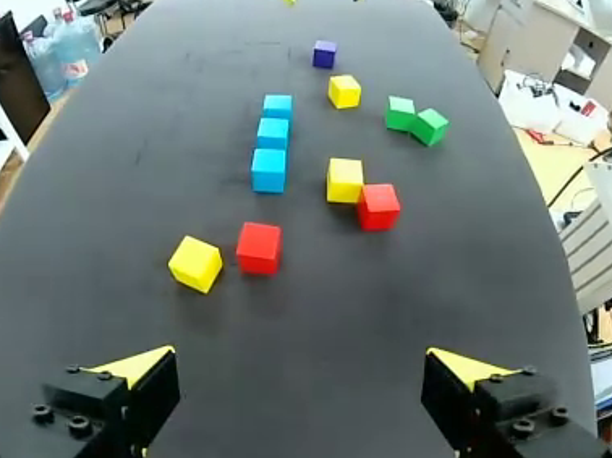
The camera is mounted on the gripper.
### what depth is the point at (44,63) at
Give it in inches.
Maybe 54.4 in.

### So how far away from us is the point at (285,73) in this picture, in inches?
Depth: 17.8 in.

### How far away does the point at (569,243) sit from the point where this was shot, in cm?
Looks like 58.2 cm.

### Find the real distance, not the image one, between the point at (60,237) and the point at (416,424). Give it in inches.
Roughly 14.6 in in a straight line.

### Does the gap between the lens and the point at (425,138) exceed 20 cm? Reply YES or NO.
YES

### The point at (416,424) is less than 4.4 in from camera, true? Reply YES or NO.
NO

